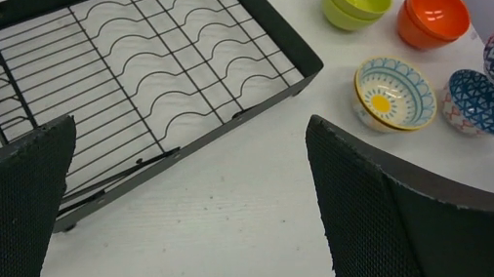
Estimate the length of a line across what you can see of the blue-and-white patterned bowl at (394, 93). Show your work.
True size ≈ 12.3 cm
Edges: (364, 62), (426, 125)
Size in pixels = √((426 - 364)² + (125 - 62)²) = 88 px
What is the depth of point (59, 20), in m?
0.539
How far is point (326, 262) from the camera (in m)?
0.465
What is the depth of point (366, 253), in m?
0.091
